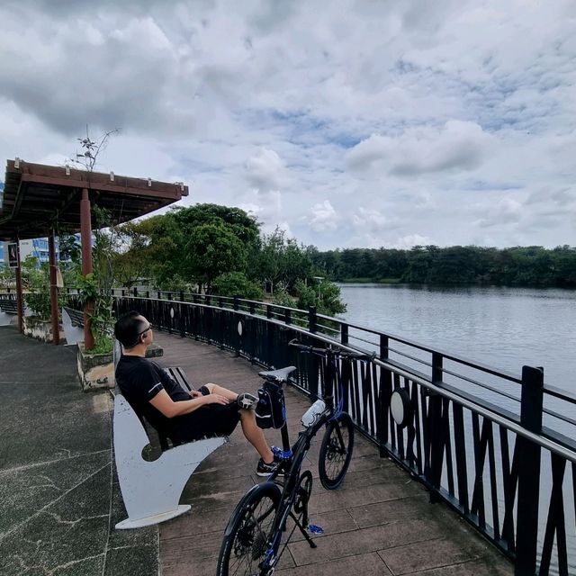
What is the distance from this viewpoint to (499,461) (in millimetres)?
10953

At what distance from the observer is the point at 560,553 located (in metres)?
1.75

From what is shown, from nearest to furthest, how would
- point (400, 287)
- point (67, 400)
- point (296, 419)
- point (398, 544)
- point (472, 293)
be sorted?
point (398, 544), point (296, 419), point (67, 400), point (472, 293), point (400, 287)

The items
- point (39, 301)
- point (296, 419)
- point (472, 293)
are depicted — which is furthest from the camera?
point (472, 293)

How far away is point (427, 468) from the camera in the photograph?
2.54 m

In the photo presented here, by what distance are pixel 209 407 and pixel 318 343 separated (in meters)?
1.89

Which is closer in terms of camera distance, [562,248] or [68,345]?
[68,345]

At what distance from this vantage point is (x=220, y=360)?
21.6 feet

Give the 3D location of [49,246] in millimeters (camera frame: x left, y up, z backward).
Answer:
(4949, 867, -8461)

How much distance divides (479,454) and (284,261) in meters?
37.2

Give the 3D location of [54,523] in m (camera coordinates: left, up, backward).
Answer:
(1.36, -1.37, -2.38)

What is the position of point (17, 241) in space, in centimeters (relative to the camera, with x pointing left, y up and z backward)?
(651, 112, -983)

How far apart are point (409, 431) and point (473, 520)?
606 mm

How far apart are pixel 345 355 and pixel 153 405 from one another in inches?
48.3

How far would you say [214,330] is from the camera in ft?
25.6

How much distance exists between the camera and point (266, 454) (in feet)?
8.11

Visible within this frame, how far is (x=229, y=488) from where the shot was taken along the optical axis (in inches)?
106

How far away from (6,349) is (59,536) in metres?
7.16

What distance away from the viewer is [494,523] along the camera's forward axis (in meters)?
2.06

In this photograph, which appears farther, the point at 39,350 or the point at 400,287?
the point at 400,287

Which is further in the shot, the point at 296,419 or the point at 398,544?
the point at 296,419

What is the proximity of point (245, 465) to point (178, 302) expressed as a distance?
6732 millimetres

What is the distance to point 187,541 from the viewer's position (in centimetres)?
216
